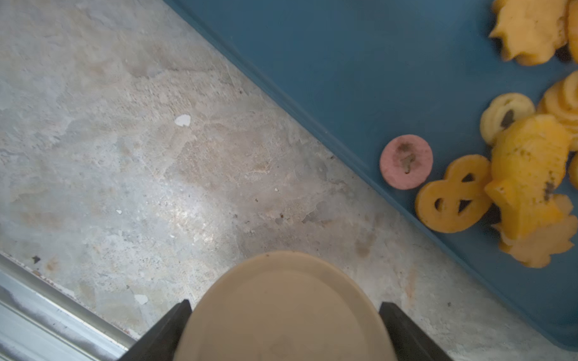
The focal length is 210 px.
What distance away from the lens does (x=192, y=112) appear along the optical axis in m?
0.13

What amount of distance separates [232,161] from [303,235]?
6.3cm

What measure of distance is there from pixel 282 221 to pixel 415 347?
86 mm

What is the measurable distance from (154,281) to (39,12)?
0.516 ft

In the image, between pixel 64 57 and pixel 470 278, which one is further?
pixel 470 278

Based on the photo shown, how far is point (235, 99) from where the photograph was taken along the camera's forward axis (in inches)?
5.09

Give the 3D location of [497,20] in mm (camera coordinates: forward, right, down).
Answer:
(131, 121, -86)

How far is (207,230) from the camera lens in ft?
0.44

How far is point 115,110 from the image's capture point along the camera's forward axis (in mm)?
125

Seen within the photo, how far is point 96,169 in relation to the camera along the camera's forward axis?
0.13 m

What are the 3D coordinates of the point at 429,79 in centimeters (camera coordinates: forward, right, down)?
(13.2, 8.4, -5.6)

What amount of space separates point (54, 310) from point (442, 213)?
25.2 centimetres

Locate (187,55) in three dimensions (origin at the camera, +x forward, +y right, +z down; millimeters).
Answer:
(126, -59, -67)

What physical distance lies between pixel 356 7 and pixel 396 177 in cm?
9.5

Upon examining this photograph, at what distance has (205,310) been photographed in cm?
7.9

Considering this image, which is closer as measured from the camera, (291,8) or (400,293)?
(291,8)

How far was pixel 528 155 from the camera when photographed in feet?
0.37

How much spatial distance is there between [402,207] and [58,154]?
0.21 meters

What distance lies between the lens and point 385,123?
133 mm

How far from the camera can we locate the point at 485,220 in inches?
5.57

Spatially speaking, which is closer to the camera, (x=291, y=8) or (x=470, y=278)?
(x=291, y=8)
